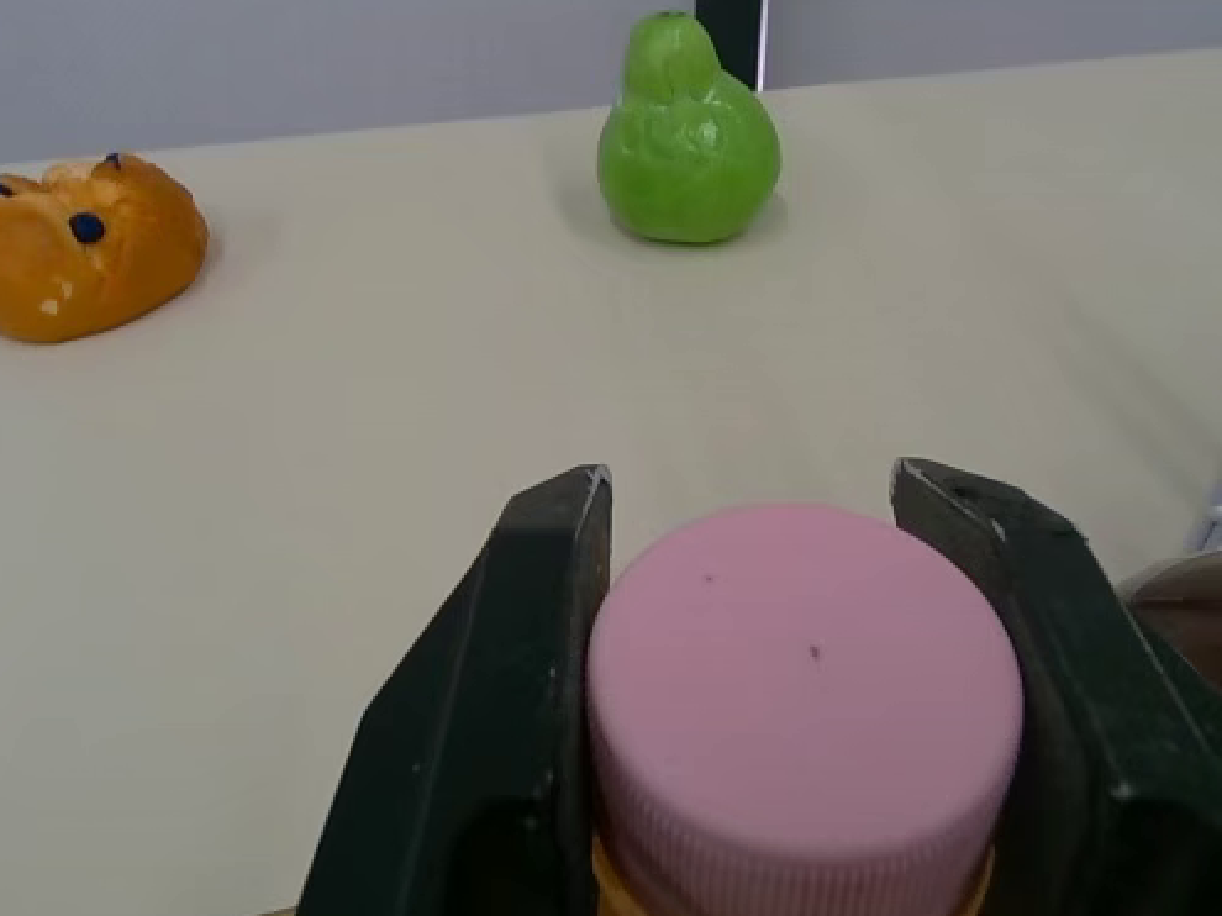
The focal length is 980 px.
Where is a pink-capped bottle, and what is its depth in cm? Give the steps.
Location: (803, 709)
Endpoints: (588, 682), (1002, 804)
Size in pixels = √((1002 − 588)² + (804 − 682)²) = 432 px
Real size ≈ 2.8 cm
Depth = focal length × real size / size in pixels = 980 × 2.8 / 432 = 6.4 cm
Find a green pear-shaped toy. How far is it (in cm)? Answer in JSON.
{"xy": [689, 141], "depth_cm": 37.6}
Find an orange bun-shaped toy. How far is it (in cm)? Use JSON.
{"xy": [77, 245], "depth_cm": 33.9}
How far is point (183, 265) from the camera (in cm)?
37.0
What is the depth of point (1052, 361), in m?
0.342
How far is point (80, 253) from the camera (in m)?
0.339
